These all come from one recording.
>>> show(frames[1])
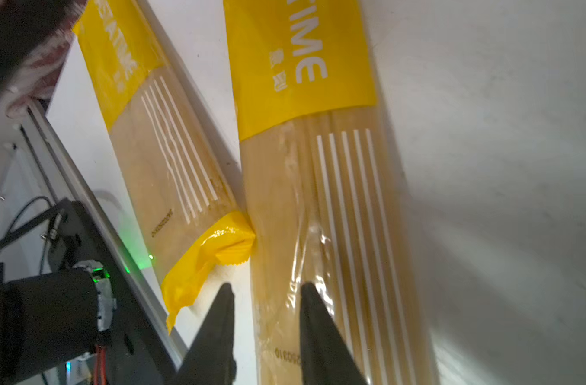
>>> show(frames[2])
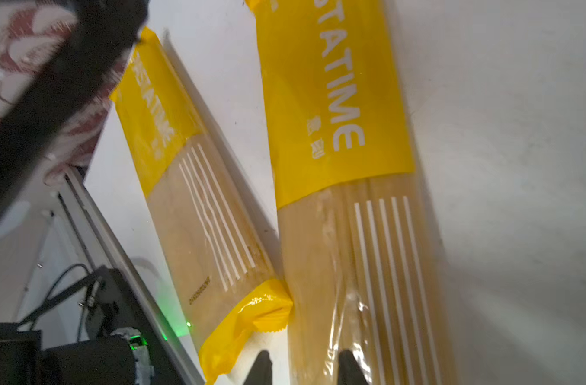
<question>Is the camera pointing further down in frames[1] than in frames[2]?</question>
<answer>yes</answer>
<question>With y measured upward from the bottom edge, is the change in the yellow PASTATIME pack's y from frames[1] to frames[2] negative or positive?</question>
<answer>negative</answer>
